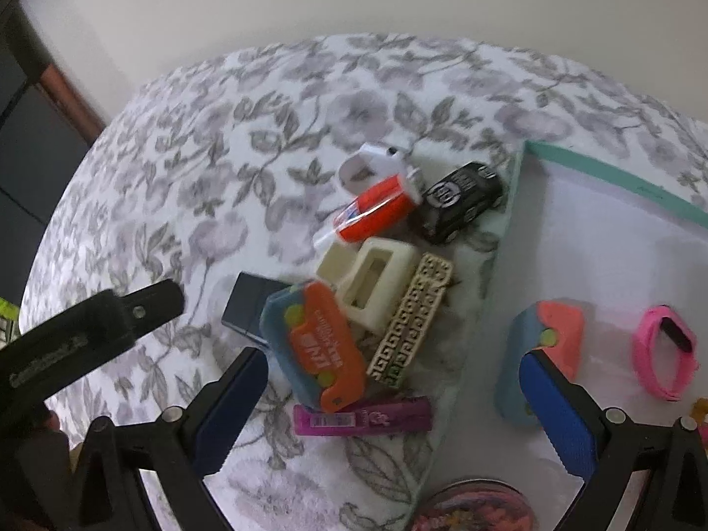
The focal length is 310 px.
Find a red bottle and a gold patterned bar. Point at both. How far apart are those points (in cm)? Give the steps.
Red bottle: at (375, 212), depth ≈ 17.6 cm
Gold patterned bar: at (413, 323), depth ≈ 16.6 cm
Difference in the image plane ≈ 6.7 cm
Depth difference = 17.6 − 16.6 = 1.0 cm
Total distance = √(difference in the image plane² + depth difference²) = √(6.7² + 1.0²) = 6.8 cm
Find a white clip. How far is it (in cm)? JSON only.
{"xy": [368, 165], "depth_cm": 22.2}
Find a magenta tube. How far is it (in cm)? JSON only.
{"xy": [360, 417], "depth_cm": 15.2}
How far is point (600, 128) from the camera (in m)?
0.222
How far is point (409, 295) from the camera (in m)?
0.173
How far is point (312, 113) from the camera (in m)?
0.268
